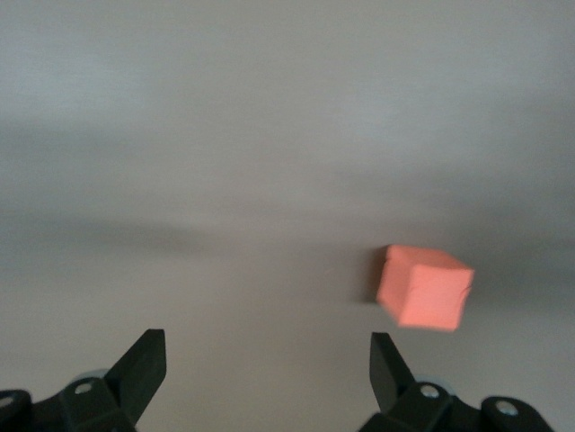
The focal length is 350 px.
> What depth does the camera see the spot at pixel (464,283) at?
313 millimetres
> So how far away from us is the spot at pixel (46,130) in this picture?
314 millimetres
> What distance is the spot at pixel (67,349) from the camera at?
362 millimetres
